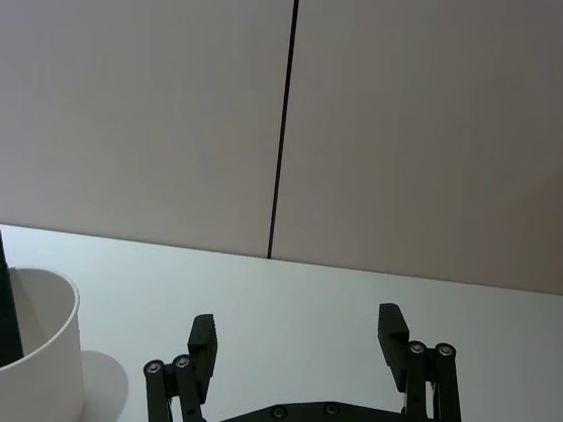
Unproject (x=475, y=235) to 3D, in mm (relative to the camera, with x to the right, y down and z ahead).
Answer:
(218, 28, 441)

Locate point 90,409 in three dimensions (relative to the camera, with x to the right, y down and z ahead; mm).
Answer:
(-149, 156, 314)

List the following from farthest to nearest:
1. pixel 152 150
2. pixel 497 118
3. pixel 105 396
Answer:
pixel 152 150 > pixel 497 118 > pixel 105 396

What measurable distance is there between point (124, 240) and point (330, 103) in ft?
0.977

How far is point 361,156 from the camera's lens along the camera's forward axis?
0.402 m

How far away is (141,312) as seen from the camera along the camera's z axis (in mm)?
398

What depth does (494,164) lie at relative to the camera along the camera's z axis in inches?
15.31

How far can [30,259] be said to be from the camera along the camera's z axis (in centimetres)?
44.6

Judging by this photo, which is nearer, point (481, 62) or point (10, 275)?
point (10, 275)

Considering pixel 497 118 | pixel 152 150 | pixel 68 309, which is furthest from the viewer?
pixel 152 150

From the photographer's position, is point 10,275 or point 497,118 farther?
point 497,118

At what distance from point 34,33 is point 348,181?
12.95 inches

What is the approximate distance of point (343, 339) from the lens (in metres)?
0.397

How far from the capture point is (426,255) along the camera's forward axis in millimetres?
467

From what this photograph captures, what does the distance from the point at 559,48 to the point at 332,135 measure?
20.3 cm

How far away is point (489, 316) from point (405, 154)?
0.696 ft

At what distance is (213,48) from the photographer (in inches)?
13.99

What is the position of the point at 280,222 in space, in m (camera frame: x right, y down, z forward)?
(-0.001, 0.013, 0.457)

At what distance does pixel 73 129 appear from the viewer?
415 millimetres

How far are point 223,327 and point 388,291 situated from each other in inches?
7.64

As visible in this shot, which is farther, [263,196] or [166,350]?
[263,196]

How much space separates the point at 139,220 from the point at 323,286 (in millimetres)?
230

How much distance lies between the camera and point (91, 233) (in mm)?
491
